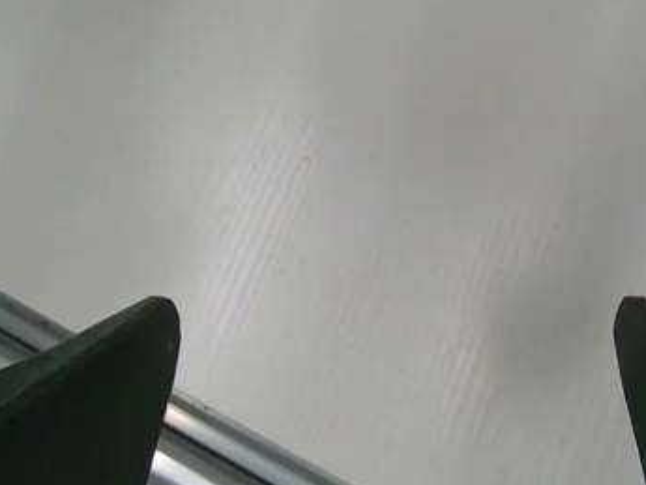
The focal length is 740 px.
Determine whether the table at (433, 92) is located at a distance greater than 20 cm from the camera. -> Yep
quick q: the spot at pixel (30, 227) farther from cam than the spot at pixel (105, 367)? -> Yep
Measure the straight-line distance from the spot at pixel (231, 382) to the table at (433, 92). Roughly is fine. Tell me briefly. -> Close to 16 cm.
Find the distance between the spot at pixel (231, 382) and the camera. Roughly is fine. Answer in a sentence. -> I'd say 35 cm.
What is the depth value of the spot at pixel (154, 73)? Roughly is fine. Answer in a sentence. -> I'd say 38 cm.
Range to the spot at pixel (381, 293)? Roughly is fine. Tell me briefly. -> Roughly 33 cm.
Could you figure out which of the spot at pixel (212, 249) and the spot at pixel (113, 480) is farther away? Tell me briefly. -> The spot at pixel (212, 249).
